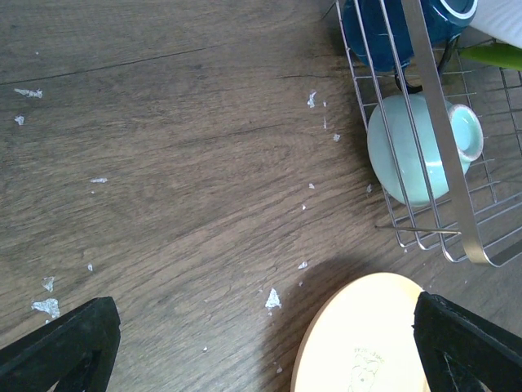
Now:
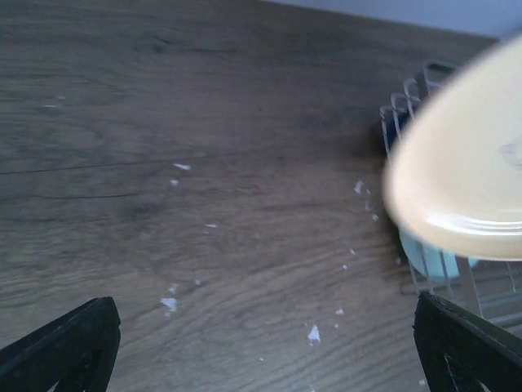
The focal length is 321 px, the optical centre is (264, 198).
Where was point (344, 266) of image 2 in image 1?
[303, 207]
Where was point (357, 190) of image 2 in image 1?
[311, 104]
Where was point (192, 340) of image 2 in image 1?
hidden
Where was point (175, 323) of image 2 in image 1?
hidden
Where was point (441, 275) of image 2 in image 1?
[425, 198]
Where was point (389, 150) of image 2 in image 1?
[347, 43]
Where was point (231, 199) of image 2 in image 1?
[125, 136]
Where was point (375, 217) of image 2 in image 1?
[336, 137]
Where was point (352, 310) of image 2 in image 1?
[318, 260]
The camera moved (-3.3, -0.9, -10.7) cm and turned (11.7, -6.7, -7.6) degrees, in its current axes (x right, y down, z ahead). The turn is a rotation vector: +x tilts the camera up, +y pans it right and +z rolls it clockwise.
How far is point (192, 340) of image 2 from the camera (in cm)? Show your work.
In image 1: hidden, so can't triangulate
Depth: about 30.6 cm
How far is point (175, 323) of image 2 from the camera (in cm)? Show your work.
In image 1: hidden, so can't triangulate
Depth: about 30.4 cm
